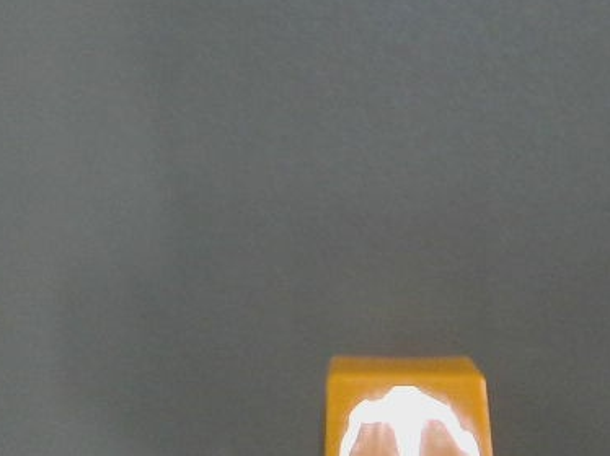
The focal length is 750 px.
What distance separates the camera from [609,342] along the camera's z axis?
171mm

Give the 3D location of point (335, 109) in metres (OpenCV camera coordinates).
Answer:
(0.007, -0.028, 0.175)

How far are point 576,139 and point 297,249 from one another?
0.070 meters

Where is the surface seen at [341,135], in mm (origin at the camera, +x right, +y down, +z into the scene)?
(9, -22, 175)

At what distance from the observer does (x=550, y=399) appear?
0.173 m

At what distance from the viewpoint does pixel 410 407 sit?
5.68 inches

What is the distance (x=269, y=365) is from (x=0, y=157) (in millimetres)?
81

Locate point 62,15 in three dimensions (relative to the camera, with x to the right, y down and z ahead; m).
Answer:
(-0.058, -0.051, 0.181)

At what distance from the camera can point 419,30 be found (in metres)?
0.172

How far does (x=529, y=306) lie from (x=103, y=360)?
100 mm

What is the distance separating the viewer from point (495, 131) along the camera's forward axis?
0.172 meters

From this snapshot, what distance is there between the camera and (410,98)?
17.3 centimetres

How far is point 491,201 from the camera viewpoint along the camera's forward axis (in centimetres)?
17.3

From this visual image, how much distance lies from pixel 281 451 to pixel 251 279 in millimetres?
41

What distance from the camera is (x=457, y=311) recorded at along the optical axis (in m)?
0.174

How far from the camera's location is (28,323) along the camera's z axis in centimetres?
18.4

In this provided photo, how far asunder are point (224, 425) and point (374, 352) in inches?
1.54

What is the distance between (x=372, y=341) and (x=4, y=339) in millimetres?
88
